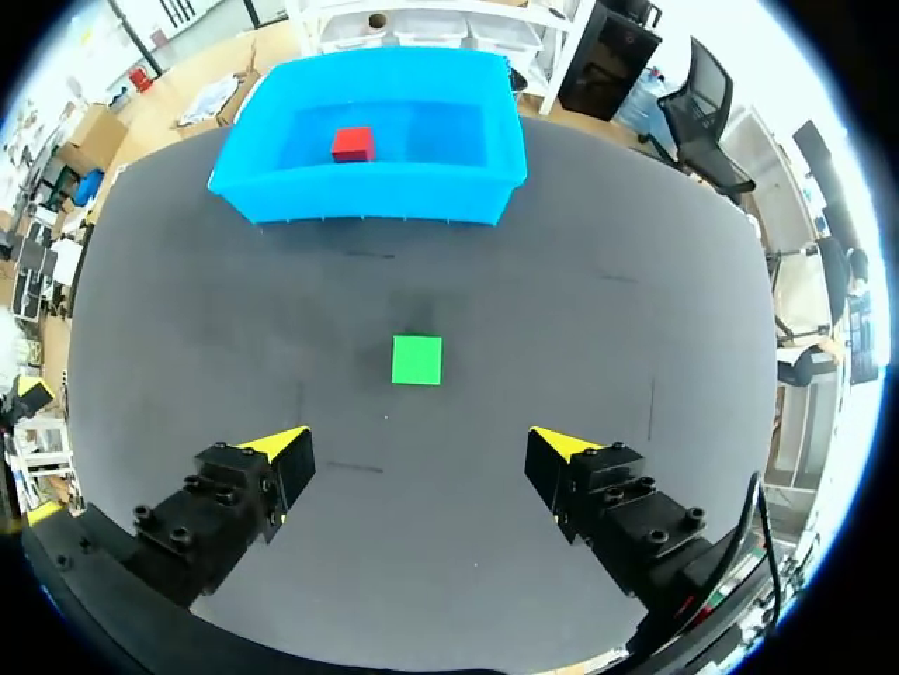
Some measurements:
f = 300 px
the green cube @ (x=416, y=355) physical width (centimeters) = 3
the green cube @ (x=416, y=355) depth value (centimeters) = 18
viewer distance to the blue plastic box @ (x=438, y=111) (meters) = 0.24
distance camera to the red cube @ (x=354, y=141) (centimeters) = 20
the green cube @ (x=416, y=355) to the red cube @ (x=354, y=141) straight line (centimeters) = 18
